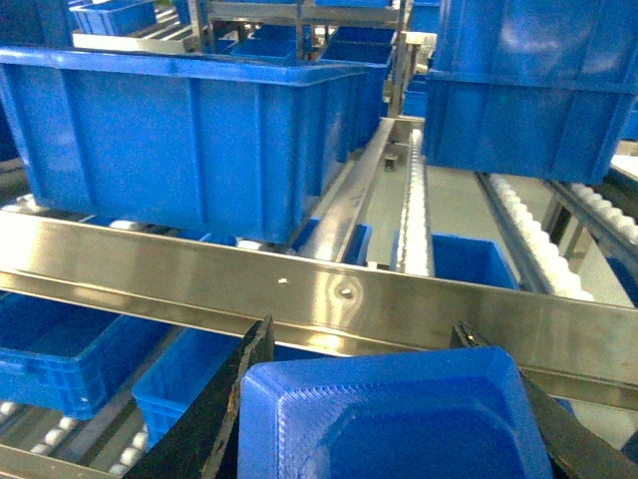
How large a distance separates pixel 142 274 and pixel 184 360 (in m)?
0.51

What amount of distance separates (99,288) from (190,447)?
41.3 centimetres

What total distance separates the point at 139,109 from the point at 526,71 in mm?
609

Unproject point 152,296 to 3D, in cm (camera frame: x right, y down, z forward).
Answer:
(-17.4, 4.8, 40.2)

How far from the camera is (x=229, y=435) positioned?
0.06 m

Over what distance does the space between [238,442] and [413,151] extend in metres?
0.91

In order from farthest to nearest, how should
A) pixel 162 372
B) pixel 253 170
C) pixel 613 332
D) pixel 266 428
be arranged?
pixel 162 372 > pixel 253 170 > pixel 613 332 > pixel 266 428

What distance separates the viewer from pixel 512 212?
57.4 cm

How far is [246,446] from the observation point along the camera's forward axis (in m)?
0.06

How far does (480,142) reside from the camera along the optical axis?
732 mm

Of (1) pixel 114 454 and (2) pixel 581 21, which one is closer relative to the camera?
(2) pixel 581 21

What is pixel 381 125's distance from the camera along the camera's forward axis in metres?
1.05

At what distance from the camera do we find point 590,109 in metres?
0.66

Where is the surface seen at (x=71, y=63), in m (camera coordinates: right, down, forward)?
(-0.227, -0.166, 0.359)

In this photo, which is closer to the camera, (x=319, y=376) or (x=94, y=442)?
(x=319, y=376)

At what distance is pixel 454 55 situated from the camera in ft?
2.25

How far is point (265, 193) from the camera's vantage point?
1.265 ft

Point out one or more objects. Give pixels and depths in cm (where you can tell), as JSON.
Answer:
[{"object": "bottom shelf", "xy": [125, 458]}, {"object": "shiny steel rail", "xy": [419, 310], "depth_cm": 33.7}]
